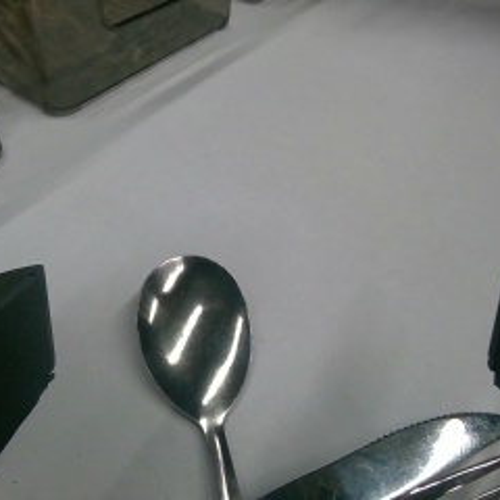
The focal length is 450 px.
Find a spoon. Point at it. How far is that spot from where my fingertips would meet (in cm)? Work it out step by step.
Where the fingertips would meet: pixel (267, 280), depth ≈ 11.4 cm
Spoon: pixel (194, 328), depth ≈ 14.0 cm
Forward = object depth - fingertip depth = 14.0 - 11.4 = 2.6 cm
Right of the fingertips ≈ -2.0 cm
Down from the fingertips ≈ 1.7 cm
Total distance = √(forward² + right² + down²) = √(2.6² + (-2.0)² + 1.7²) = 3.7 cm
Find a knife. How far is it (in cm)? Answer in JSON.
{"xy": [411, 455], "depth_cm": 12.7}
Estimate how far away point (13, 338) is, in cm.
7.2
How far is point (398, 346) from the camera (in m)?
0.154
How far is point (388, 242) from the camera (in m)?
0.186
